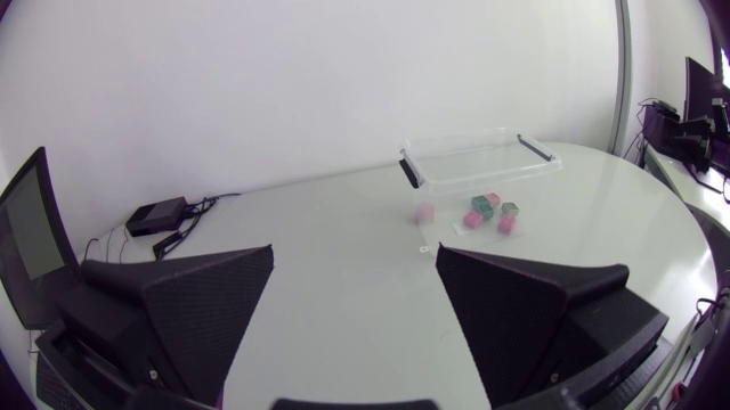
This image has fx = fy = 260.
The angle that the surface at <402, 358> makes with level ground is 0 deg.
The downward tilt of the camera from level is 35 deg.
